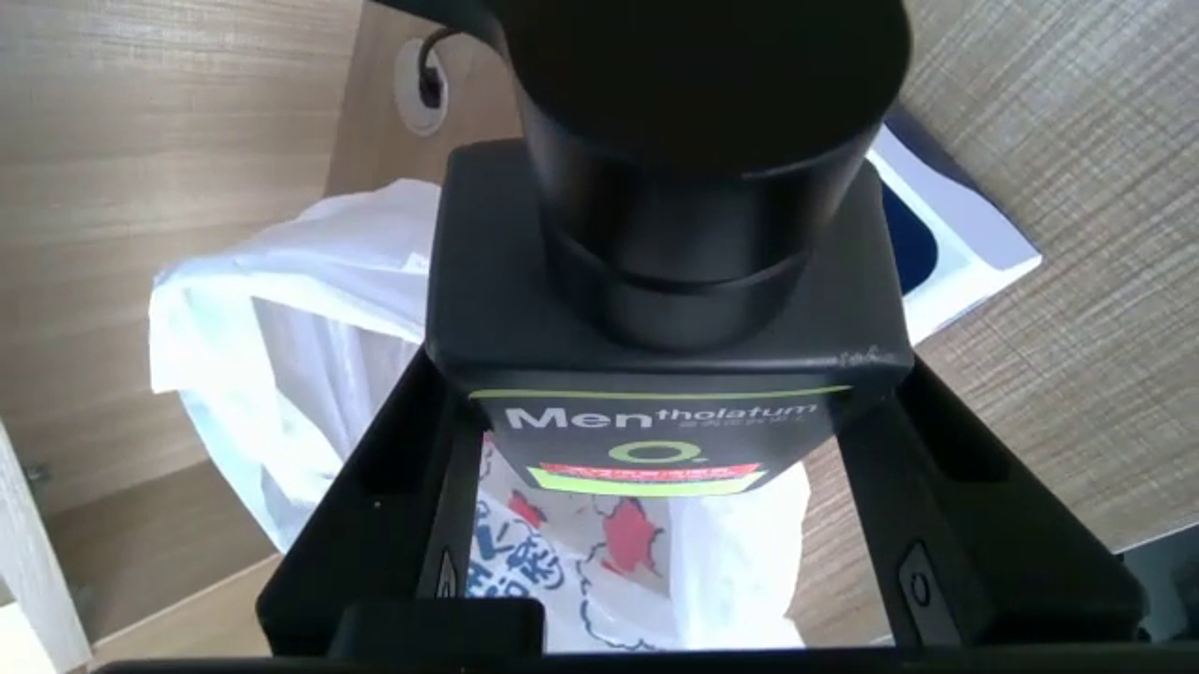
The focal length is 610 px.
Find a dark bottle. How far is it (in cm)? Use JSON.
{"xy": [667, 334], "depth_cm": 7.2}
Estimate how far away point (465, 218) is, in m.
0.085
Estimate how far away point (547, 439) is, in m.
0.105
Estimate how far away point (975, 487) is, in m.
0.078
